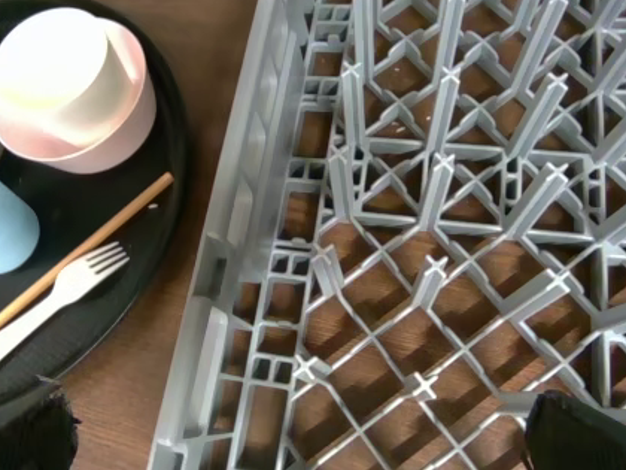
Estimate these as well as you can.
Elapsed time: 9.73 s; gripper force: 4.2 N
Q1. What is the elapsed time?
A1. The elapsed time is 9.73 s.

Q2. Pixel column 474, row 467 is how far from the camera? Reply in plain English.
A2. About 0.271 m from the camera.

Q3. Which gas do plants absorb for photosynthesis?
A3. Plants absorb carbon dioxide for photosynthesis.

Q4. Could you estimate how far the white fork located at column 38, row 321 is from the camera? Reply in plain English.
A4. 0.330 m.

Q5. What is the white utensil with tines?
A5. A fork

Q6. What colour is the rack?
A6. The rack is grey.

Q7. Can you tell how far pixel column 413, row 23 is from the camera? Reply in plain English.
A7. Approximately 0.377 m.

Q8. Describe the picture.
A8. A grey plastic dish rack with upright prongs sits on a brown wooden surface beside a round black tray holding cups, a fork and a wooden stick.

